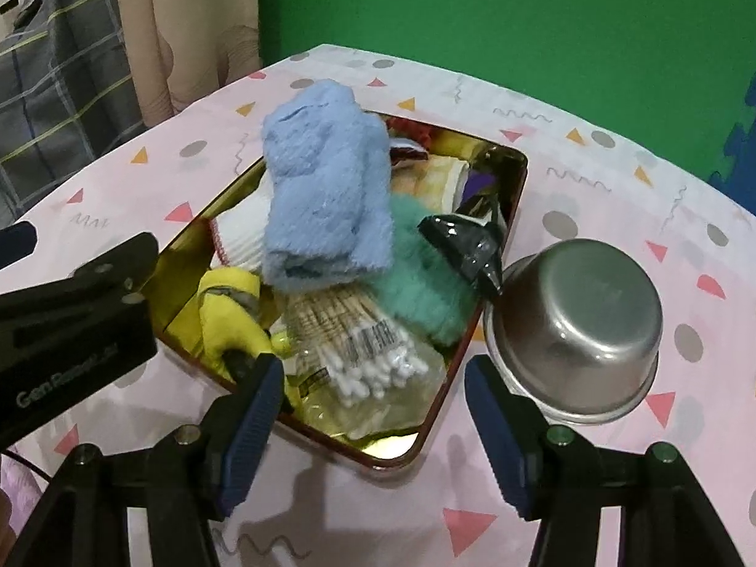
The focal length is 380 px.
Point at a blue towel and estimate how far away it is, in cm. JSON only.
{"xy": [329, 229], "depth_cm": 16.5}
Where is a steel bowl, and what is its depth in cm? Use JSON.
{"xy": [572, 326], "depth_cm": 17.3}
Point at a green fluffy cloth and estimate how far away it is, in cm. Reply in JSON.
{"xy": [418, 290], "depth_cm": 17.7}
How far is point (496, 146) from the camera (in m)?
0.266
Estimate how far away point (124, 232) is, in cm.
27.8
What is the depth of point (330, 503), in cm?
15.4
